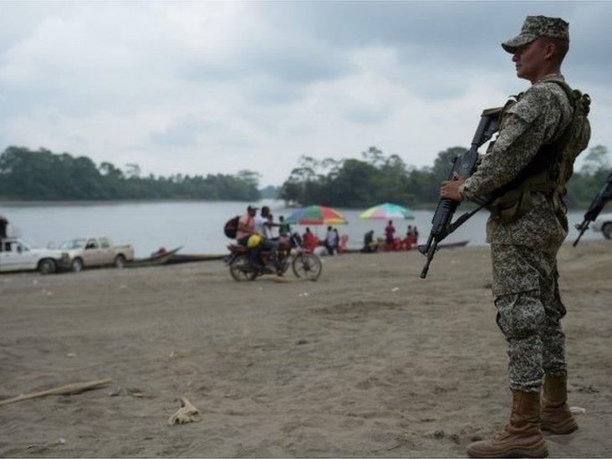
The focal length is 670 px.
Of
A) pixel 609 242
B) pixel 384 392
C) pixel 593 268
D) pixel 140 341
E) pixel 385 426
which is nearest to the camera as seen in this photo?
pixel 385 426

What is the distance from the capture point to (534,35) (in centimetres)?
347

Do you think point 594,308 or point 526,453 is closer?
point 526,453

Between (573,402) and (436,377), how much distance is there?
1.12 metres

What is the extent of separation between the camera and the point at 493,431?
3814mm

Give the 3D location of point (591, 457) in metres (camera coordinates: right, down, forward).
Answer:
(1.42, 1.14, 3.31)

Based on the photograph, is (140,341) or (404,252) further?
(404,252)

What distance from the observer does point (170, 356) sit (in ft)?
23.2

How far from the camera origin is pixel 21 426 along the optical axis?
481cm

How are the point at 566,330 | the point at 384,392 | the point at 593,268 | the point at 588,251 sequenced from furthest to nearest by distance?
the point at 588,251, the point at 593,268, the point at 566,330, the point at 384,392

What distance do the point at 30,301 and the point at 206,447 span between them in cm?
1223

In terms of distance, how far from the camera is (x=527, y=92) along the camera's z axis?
337 centimetres

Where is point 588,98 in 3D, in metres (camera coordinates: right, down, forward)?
(1.53, -0.71, 3.60)

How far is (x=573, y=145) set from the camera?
11.8 ft

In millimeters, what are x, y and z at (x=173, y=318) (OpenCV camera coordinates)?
(-2049, 1384, 10302)

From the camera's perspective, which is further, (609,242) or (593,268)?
(609,242)

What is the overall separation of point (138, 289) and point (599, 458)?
14178mm

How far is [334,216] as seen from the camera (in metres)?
30.4

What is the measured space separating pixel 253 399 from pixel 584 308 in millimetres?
5143

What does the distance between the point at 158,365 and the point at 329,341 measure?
180 centimetres

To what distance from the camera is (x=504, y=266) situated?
3.42 meters

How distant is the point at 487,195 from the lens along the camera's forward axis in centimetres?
345

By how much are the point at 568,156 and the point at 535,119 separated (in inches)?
16.4
